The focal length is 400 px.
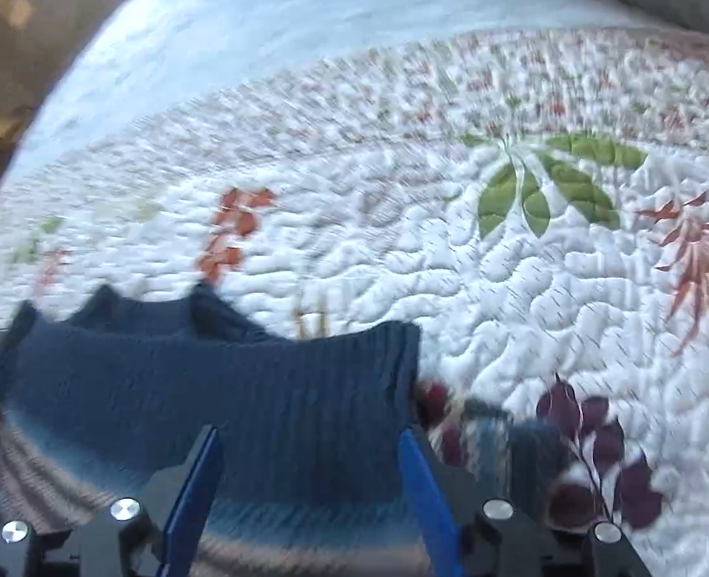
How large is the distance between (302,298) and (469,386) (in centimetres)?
10.8

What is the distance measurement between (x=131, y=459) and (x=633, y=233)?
12.06 inches

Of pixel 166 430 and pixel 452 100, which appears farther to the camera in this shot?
pixel 452 100

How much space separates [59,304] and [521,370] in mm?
406

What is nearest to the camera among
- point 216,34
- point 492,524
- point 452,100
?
point 492,524

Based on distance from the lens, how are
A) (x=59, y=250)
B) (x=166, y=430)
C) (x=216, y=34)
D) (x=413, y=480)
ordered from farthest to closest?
(x=216, y=34), (x=59, y=250), (x=166, y=430), (x=413, y=480)

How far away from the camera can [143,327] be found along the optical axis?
0.251 m

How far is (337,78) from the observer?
32.8 cm

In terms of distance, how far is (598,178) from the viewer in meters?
0.194

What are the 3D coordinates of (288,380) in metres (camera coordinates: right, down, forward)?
(-0.030, 0.042, 0.176)

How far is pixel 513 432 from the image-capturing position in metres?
0.145

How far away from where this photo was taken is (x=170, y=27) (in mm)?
643

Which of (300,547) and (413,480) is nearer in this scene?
(413,480)

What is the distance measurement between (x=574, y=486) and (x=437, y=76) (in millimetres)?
293

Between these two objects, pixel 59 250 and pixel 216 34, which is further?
pixel 216 34

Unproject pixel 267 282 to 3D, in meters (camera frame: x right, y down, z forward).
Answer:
(-0.054, -0.004, 0.244)

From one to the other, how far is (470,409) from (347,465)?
0.199 feet

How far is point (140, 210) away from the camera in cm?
33.9

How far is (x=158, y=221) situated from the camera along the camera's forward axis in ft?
1.047

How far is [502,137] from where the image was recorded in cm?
23.0

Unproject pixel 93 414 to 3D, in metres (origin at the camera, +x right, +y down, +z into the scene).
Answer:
(-0.166, 0.077, 0.203)

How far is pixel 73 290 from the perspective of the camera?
322 millimetres

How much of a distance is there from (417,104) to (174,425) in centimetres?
27.0
